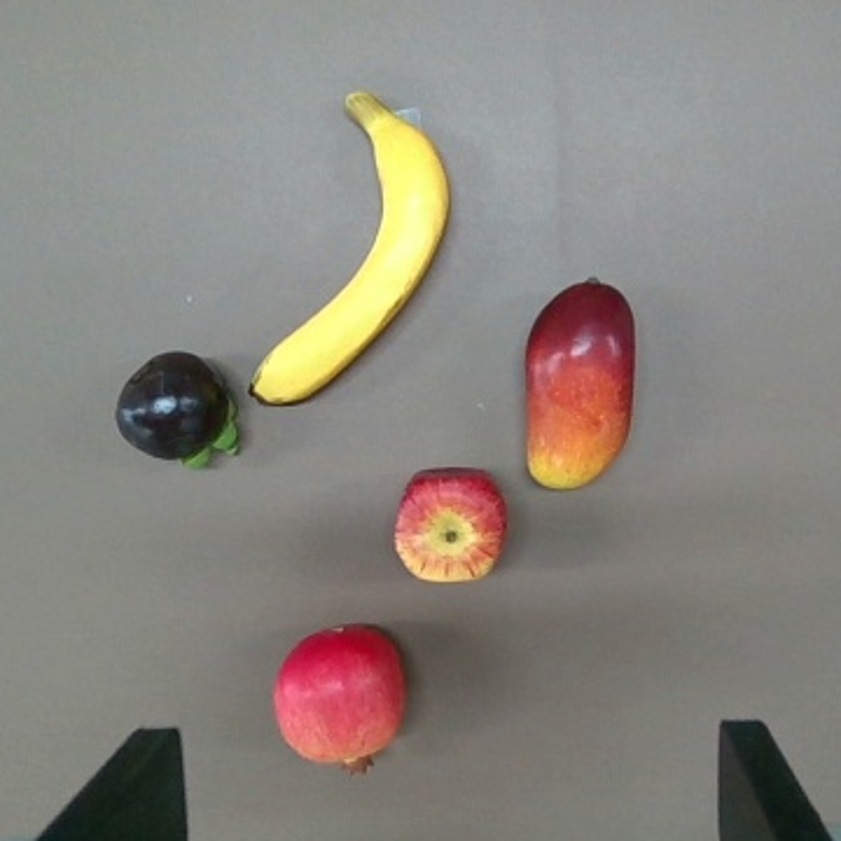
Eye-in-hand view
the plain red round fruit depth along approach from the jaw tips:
339 mm
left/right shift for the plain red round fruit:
left 91 mm
